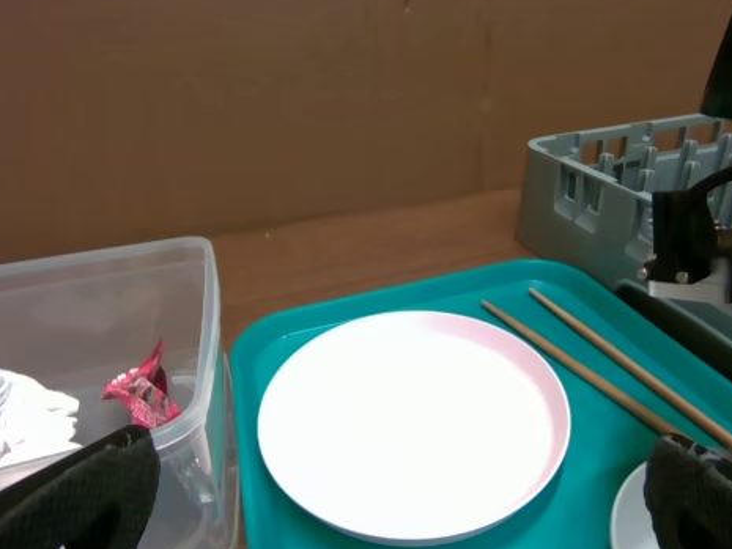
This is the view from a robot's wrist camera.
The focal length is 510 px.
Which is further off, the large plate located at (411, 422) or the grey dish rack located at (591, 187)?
The grey dish rack.
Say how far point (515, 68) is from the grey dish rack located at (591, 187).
24.2 cm.
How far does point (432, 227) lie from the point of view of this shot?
57.7 cm.
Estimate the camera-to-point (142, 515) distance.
9.4 cm.
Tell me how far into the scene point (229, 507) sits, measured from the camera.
26.7 cm.
